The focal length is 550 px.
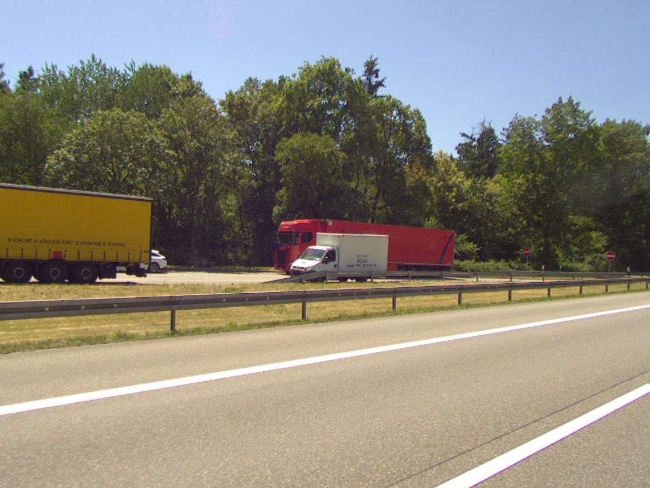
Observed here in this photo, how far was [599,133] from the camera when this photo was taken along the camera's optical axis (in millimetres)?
73922

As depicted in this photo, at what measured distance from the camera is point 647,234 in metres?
83.5

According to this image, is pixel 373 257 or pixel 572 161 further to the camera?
pixel 572 161

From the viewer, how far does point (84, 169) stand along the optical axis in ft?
116

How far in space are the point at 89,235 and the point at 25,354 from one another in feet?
51.7

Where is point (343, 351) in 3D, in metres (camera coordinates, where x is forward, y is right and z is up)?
(9.30, 0.30, -1.73)

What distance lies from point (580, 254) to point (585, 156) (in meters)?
13.7

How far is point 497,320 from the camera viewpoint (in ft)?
47.1

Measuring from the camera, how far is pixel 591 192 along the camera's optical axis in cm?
7194

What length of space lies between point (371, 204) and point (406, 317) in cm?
4591

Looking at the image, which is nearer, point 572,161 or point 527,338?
point 527,338

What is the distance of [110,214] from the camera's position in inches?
908

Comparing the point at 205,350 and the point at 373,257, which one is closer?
the point at 205,350

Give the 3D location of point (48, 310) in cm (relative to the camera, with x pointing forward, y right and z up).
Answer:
(919, -489, -113)

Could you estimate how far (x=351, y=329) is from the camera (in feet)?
39.0

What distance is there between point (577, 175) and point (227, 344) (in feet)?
239

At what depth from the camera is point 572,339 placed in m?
11.2

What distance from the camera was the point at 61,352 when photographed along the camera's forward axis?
321 inches

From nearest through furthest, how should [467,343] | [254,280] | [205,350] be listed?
[205,350] < [467,343] < [254,280]

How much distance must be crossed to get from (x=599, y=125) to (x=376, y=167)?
35.5 meters

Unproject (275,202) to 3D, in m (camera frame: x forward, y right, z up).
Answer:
(53.83, -4.97, 3.88)

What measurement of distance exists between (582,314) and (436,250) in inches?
1191

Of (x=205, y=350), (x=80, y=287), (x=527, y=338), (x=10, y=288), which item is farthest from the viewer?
(x=80, y=287)
